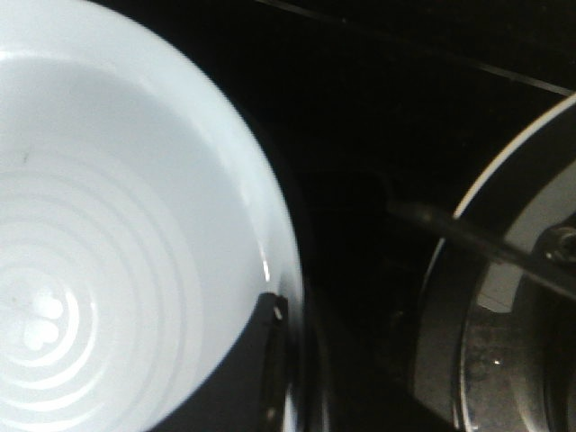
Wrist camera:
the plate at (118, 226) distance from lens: 141 millimetres
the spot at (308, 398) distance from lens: 91 millimetres
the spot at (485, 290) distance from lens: 119 millimetres
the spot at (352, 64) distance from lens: 134 millimetres
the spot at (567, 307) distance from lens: 111 millimetres
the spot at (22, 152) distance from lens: 143 millimetres
